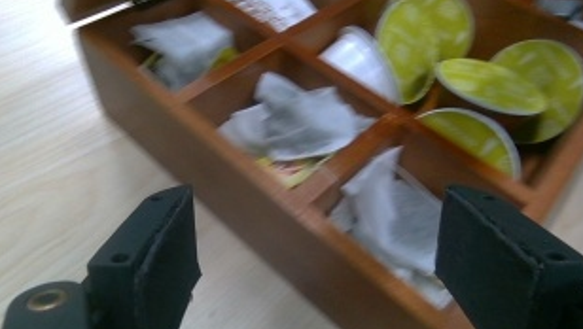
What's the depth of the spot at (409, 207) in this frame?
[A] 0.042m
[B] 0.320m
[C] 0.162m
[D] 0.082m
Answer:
C
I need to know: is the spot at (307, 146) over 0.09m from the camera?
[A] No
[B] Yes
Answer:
B
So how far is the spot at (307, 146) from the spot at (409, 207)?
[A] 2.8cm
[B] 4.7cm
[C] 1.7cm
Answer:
B
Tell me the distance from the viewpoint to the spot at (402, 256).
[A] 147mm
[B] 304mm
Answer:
A
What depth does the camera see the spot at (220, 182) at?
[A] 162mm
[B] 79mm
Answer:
A
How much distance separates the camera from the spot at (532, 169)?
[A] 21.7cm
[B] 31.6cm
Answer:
A
